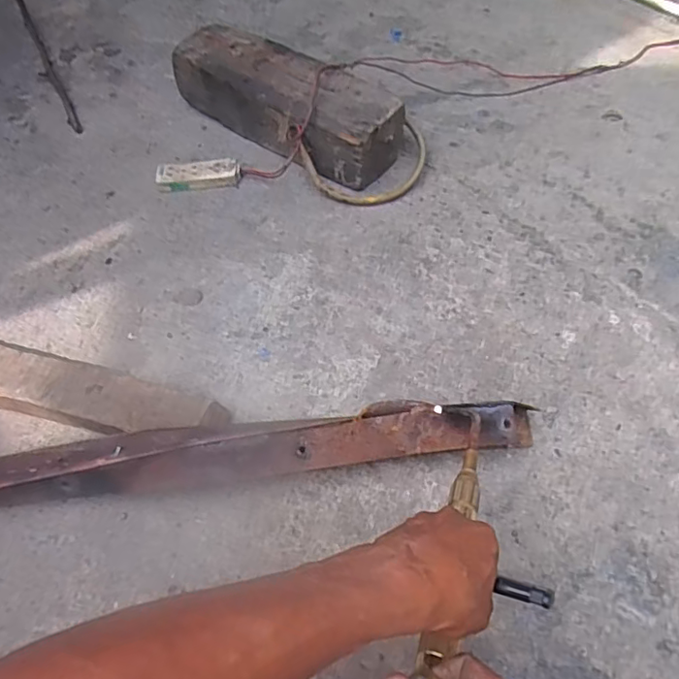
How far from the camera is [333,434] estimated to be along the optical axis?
603 millimetres

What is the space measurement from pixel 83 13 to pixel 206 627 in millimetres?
1533

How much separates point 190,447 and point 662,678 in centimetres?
51.0

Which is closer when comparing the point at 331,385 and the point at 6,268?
the point at 331,385

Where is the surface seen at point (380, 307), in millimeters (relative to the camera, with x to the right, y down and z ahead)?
(59, -45, 789)

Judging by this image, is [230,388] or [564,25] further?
[564,25]

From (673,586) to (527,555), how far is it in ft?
0.481

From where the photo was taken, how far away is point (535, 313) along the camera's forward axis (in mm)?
774

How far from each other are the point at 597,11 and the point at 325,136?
781 millimetres

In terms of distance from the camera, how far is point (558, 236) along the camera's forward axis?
0.853 meters

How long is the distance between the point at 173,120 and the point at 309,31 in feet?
1.299

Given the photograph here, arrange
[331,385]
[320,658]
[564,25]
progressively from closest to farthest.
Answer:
1. [320,658]
2. [331,385]
3. [564,25]

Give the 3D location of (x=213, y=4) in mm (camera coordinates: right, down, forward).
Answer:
(-298, -796, 1320)

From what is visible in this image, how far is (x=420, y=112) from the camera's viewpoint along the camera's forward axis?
104.9 cm

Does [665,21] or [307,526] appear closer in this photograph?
[307,526]

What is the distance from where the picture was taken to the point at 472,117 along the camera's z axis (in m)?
1.029

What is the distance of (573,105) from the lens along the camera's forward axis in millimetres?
1040

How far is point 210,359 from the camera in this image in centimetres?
74.7

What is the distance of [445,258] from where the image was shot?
0.838m

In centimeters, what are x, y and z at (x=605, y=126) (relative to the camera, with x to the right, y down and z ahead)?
(47.9, -38.3, 100.0)

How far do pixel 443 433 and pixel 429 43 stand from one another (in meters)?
0.935

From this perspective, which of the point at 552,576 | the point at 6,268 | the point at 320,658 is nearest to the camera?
the point at 320,658

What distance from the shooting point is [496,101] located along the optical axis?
1050 mm
